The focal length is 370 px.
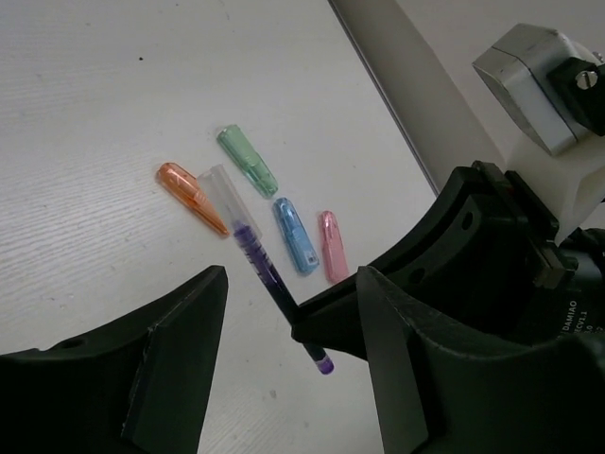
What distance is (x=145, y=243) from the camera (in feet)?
0.986

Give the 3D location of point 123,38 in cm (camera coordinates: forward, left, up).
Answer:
(34.9, 17.3, 18.5)

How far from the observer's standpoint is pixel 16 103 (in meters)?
0.272

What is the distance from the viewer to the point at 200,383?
0.112 m

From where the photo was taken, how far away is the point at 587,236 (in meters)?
0.161

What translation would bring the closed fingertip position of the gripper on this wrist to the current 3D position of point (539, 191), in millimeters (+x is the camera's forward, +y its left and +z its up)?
(0, -102, 33)

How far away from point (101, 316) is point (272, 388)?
0.158 m

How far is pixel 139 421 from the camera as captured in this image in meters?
0.071

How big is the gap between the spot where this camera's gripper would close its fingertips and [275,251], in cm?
23.8

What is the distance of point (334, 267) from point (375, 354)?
308mm

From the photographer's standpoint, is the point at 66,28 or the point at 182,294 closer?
the point at 182,294

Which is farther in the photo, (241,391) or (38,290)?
(241,391)

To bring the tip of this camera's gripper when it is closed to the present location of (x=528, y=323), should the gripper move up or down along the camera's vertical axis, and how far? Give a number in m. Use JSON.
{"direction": "down", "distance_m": 0.021}

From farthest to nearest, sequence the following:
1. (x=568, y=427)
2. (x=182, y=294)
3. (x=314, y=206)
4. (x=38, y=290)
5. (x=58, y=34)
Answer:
1. (x=314, y=206)
2. (x=58, y=34)
3. (x=38, y=290)
4. (x=182, y=294)
5. (x=568, y=427)

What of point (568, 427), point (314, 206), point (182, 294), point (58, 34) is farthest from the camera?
point (314, 206)

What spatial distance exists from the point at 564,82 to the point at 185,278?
284 millimetres

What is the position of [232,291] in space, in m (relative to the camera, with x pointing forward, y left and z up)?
(0.338, 0.067, -0.054)

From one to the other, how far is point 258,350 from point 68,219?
0.188m

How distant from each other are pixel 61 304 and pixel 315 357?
0.178 metres

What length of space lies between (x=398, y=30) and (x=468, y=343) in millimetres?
699

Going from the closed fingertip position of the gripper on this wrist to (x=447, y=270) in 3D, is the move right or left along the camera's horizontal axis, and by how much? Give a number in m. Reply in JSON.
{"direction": "right", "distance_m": 0.065}

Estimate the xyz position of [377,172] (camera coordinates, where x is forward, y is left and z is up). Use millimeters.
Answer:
(560, -110, 90)

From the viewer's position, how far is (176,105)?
36.4 cm

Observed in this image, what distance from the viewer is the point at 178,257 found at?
31.5 cm

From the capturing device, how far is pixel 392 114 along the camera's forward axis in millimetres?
672

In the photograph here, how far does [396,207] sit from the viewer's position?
56.2 cm

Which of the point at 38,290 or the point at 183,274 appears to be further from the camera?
the point at 183,274
